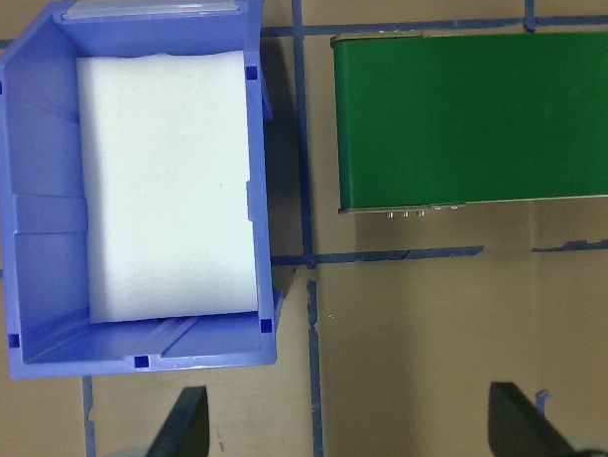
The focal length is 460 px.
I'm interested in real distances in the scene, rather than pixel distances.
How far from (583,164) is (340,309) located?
265 millimetres

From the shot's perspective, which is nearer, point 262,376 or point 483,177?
point 483,177

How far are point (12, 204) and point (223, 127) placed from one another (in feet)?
0.617

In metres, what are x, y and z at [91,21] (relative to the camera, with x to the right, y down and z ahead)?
(-0.189, -0.184, 0.411)

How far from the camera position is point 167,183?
1.453 feet

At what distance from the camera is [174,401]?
1.578 ft

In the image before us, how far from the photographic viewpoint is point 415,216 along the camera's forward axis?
1.563 feet

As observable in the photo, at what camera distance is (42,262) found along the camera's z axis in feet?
1.252

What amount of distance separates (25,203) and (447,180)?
352 millimetres

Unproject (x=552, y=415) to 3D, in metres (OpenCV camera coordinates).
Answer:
(0.261, 0.196, 0.477)

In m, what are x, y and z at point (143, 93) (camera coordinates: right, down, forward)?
(-0.154, -0.129, 0.444)

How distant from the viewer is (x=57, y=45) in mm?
411

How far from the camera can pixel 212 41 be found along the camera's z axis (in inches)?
17.21

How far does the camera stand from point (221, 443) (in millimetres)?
481

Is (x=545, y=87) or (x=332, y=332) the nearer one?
(x=545, y=87)

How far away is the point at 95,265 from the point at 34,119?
0.141m

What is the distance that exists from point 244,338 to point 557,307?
1.074 feet

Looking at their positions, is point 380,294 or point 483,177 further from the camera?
point 380,294

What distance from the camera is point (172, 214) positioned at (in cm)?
44.2

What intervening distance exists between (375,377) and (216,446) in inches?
7.15

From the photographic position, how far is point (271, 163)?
0.479m
